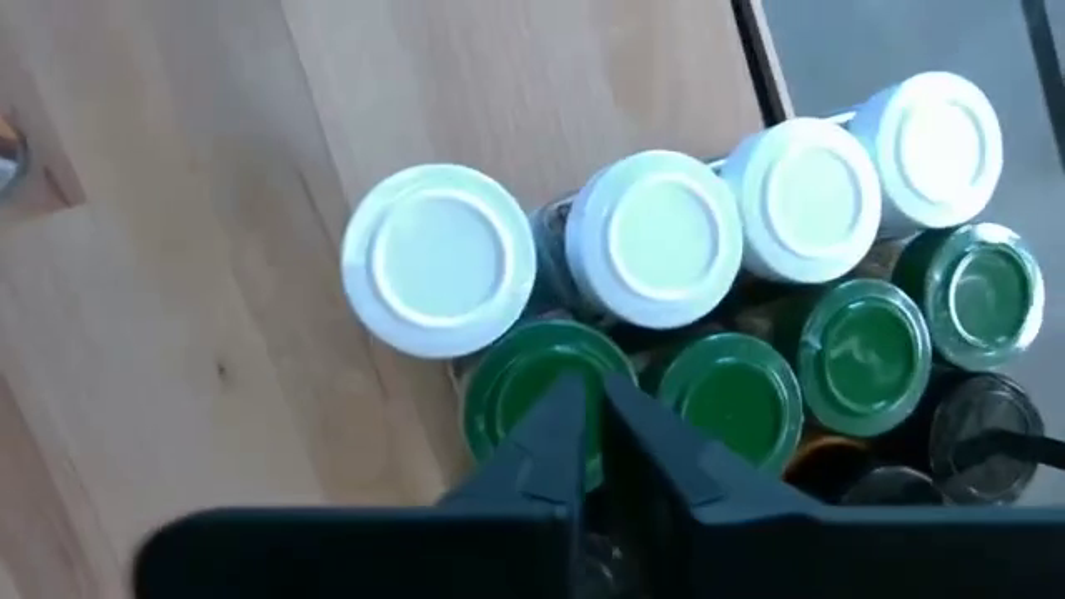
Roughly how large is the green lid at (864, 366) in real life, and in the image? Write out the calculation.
Physical span ≈ 4.3 cm
Endpoints: (864, 280), (864, 435)
Span in the image = 435 − 280 = 155 px
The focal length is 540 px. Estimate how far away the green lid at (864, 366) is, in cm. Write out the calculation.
Depth = focal length × physical span ÷ span in the image = 540 × 4.3 ÷ 155 = 15.0 cm
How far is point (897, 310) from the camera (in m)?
0.150
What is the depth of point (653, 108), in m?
0.248
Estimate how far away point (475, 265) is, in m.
0.125
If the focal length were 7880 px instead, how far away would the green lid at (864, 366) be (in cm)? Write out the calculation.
Depth = focal length × physical span ÷ span in the image = 7880 × 4.3 ÷ 155 = 218.6 cm
